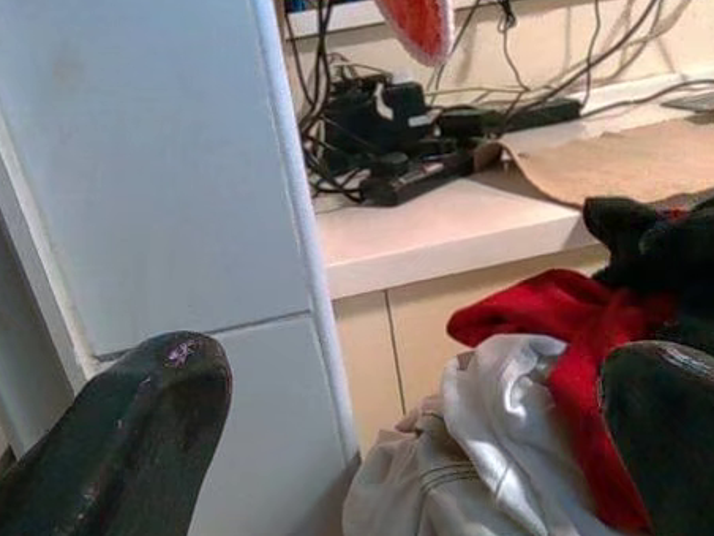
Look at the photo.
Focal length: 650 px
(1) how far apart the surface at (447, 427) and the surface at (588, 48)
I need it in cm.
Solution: That's roughly 92.9 centimetres.
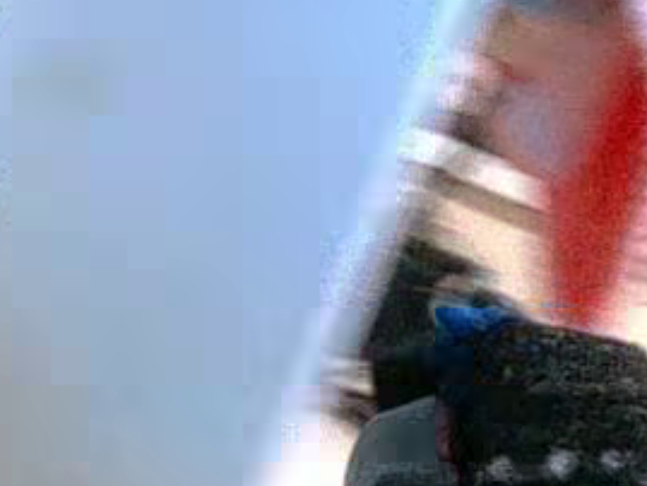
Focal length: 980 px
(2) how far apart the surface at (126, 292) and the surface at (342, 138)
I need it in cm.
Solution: That's roughly 7.9 centimetres.
